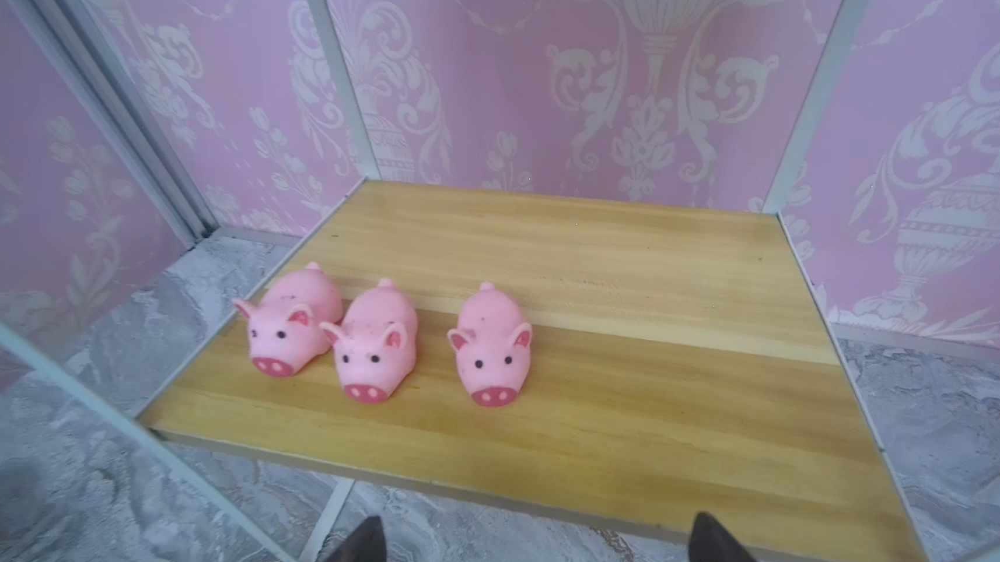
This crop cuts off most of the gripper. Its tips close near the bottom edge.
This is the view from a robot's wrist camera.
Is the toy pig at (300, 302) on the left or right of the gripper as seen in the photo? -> left
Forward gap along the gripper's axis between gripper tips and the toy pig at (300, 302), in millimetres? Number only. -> 89
